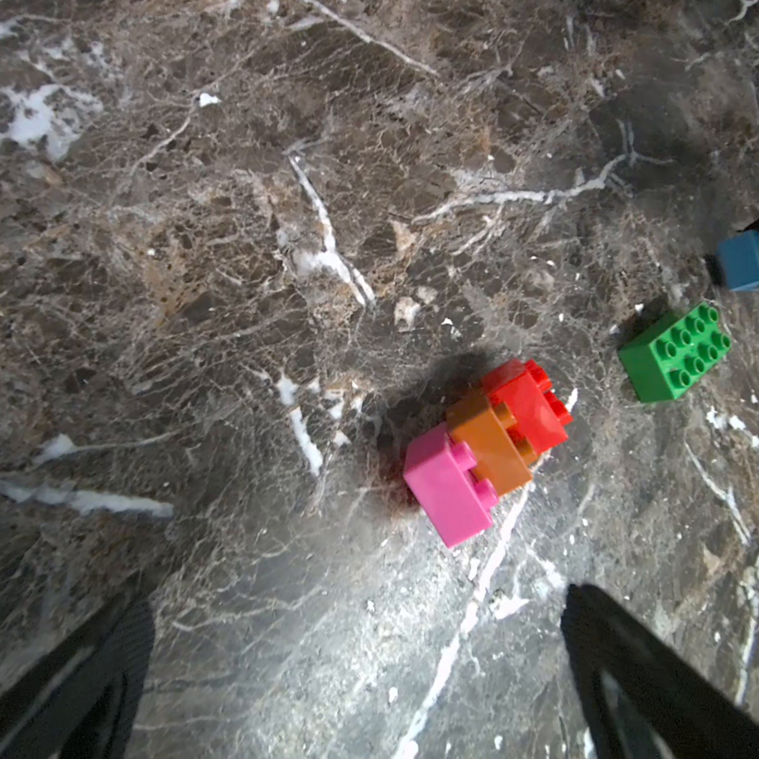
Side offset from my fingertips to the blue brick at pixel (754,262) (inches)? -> Right 10.1 in
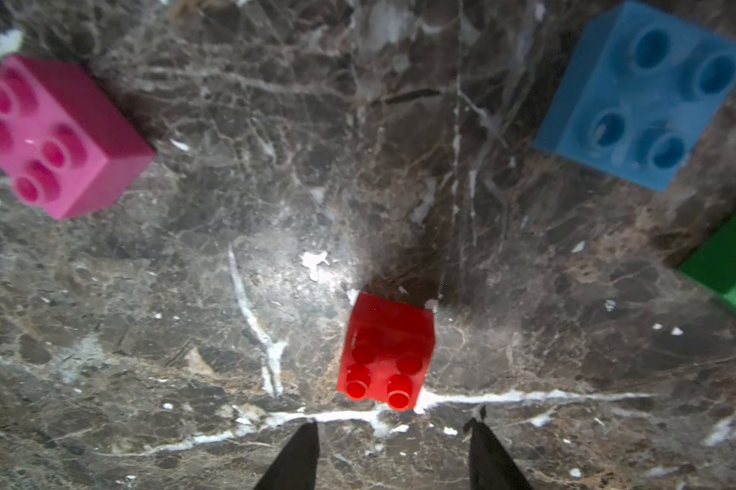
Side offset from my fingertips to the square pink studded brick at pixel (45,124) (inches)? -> Left 3.9 in
